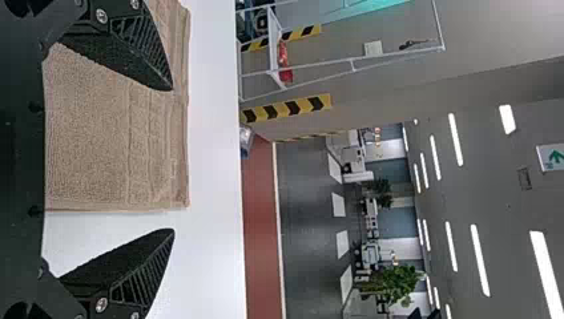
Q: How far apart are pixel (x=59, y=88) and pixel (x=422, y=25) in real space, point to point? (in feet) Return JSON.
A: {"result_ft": 7.7}
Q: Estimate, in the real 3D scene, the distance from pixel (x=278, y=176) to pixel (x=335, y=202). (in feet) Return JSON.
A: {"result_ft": 12.9}
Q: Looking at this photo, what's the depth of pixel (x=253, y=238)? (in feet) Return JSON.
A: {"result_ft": 8.7}
